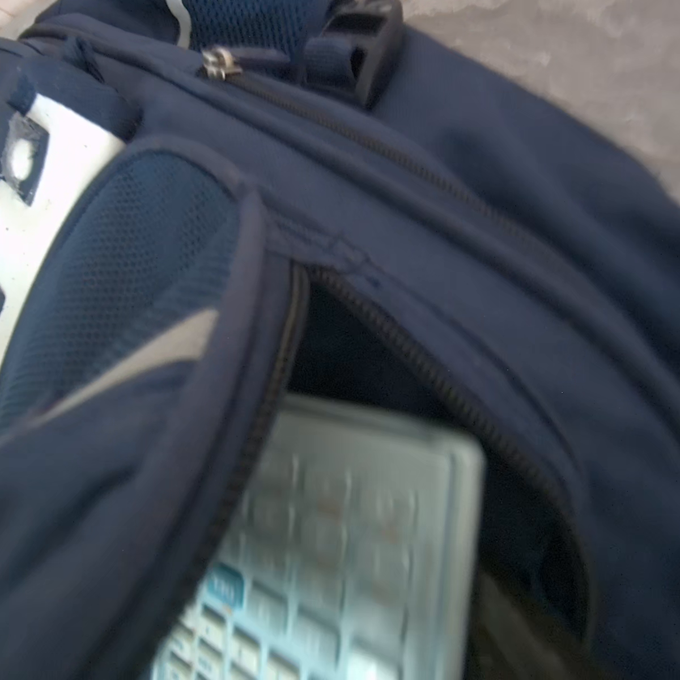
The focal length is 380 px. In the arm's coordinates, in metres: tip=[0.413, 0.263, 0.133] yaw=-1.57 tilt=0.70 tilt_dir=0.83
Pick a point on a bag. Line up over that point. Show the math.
Bag: at (145, 157)
Where the gripper would land: (407, 435)
Offset right in the image ≈ -0.038 m
Offset up in the image ≈ 0.094 m
Image right, in the arm's axes = (cos(yaw), sin(yaw)) = (cos(-1.57), sin(-1.57)) = (0.001, -1.000)
Image up, in the arm's axes = (-sin(yaw), cos(yaw)) = (1.000, 0.001)
Move = offset right × image right + offset up × image up = -0.038 × (0.001, -1.000) + 0.094 × (1.000, 0.001) = (0.094, 0.038) m
Target = tip + move = (0.413, 0.263) + (0.094, 0.038) = (0.507, 0.301) m
Length of the move = √(0.094² + 0.038²) = 0.101 m
Lined up before moving (within 0.02 m)? 0.101 ≥ 0.02, so no
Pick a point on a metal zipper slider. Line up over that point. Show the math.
Metal zipper slider: at (221, 64)
Where the gripper would land: (407, 435)
Offset right in the image ≈ -0.026 m
Offset up in the image ≈ 0.123 m
Image right, in the arm's axes = (cos(yaw), sin(yaw)) = (cos(-1.57), sin(-1.57)) = (0.001, -1.000)
Image up, in the arm's axes = (-sin(yaw), cos(yaw)) = (1.000, 0.001)
Move = offset right × image right + offset up × image up = -0.026 × (0.001, -1.000) + 0.123 × (1.000, 0.001) = (0.123, 0.026) m
Target = tip + move = (0.413, 0.263) + (0.123, 0.026) = (0.536, 0.289) m
Length of the move = √(0.123² + 0.026²) = 0.126 m
Lined up before moving (within 0.02 m)? 0.126 ≥ 0.02, so no
